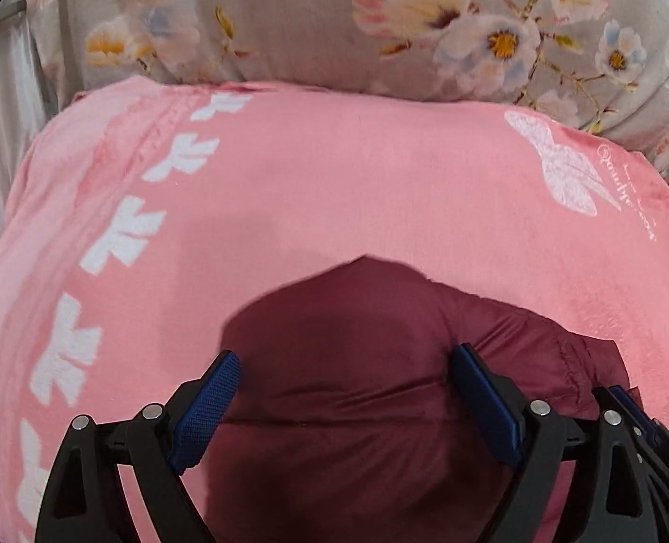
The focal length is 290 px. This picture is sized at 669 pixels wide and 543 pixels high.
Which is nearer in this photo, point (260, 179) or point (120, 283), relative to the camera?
point (120, 283)

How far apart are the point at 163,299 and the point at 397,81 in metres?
0.49

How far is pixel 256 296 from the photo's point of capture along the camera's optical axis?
0.23 m

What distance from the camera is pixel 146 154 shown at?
13.68 inches

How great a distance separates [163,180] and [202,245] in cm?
14.7

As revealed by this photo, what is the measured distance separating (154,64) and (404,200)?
56.9 centimetres

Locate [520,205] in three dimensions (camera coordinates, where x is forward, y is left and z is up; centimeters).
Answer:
(29.0, -22.2, 7.9)

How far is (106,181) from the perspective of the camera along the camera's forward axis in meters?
0.31

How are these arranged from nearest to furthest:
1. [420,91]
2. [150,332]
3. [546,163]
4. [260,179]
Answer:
1. [150,332]
2. [260,179]
3. [546,163]
4. [420,91]

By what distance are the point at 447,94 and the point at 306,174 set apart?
14.05 inches

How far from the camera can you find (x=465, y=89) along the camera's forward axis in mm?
429

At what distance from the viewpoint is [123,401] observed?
6.43 inches

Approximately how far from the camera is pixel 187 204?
294 mm

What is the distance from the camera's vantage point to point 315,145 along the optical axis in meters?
0.35

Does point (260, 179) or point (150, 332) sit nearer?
point (150, 332)

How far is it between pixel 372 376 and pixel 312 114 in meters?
0.41

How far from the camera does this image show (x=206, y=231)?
270mm

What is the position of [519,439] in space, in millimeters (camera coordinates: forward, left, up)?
(57, -50, -46)

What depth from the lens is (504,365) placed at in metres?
0.10

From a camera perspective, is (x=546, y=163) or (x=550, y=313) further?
(x=546, y=163)

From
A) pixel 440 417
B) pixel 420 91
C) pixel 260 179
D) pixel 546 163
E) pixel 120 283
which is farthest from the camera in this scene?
pixel 420 91

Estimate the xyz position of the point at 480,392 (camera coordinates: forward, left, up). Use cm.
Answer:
(8.2, -4.8, -4.1)

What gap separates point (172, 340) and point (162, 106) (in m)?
0.43
